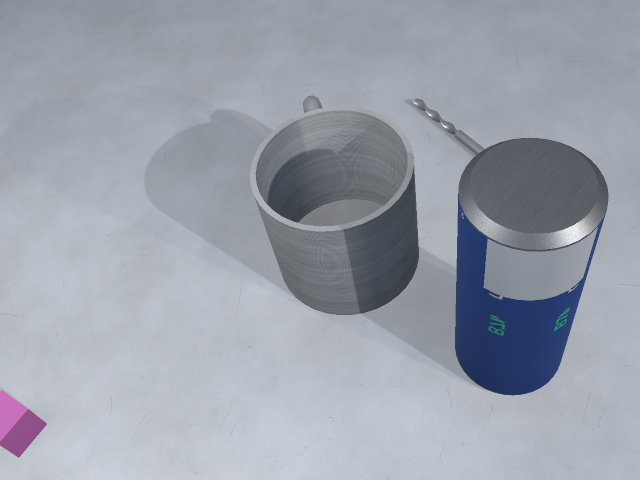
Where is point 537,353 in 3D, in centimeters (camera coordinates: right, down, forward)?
(9.6, 5.0, 30.6)

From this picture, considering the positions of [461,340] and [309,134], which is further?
[309,134]

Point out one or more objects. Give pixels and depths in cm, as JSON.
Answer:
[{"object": "can", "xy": [523, 259], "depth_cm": 24.7}]

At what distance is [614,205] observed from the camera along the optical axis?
1.321ft

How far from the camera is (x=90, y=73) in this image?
545 mm

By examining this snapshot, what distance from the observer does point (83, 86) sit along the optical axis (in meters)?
0.537

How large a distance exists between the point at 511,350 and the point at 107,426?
0.212 meters

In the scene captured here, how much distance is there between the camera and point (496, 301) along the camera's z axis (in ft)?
0.906

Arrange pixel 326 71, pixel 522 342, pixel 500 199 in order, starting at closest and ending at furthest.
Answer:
pixel 500 199
pixel 522 342
pixel 326 71

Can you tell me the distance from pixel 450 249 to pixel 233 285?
0.420 feet

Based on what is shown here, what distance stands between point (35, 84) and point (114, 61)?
0.211 feet

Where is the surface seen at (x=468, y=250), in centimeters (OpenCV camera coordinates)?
(5.7, 0.4, 26.7)

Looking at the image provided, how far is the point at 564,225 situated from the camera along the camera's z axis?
0.789 feet

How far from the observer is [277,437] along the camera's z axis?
0.351 meters

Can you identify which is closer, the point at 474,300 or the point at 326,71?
the point at 474,300

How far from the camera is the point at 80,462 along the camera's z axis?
1.177 ft

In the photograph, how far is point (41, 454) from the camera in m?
0.365

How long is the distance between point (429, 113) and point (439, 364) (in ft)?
0.588
